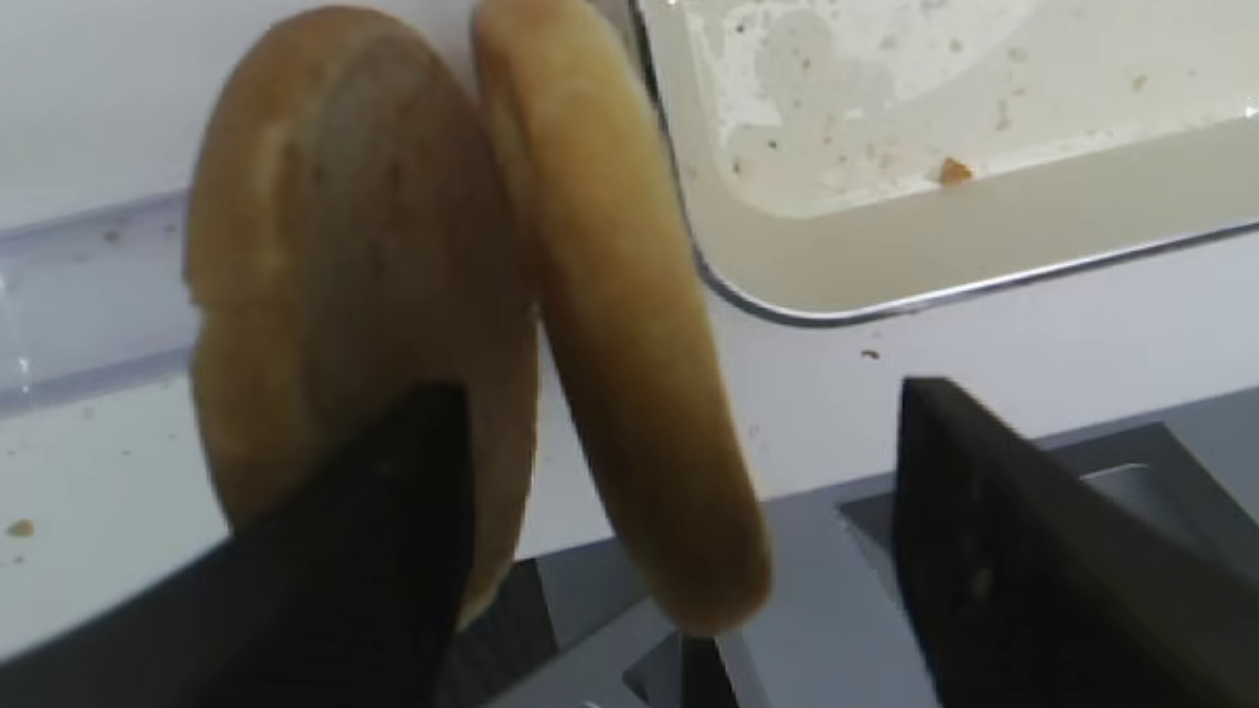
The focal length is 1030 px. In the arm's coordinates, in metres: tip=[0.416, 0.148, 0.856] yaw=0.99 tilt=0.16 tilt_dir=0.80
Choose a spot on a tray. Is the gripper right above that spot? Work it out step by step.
Tray: pixel (1013, 234)
Where the gripper would land: (686, 454)
Offset right in the image ~ 0.073 m
Offset up in the image ~ -0.006 m, after correcting for the viewing angle (in raw pixels, the point is above the landing spot)
Image right, in the arm's axes = (cos(yaw), sin(yaw)) = (cos(0.99), sin(0.99)) = (0.549, 0.836)
Image up, in the arm's axes = (-sin(yaw), cos(yaw)) = (-0.836, 0.549)
Move = offset right * image right + offset up * image up = 0.073 * (0.549, 0.836) + (-0.006) * (-0.836, 0.549) = (0.045, 0.058) m
Target = tip + move = (0.416, 0.148) + (0.045, 0.058) = (0.461, 0.206) m
Length of the move = sqrt(0.045**2 + 0.058**2) = 0.073 m
Lined up (within 0.02 m)? 0.073 >= 0.02, so no
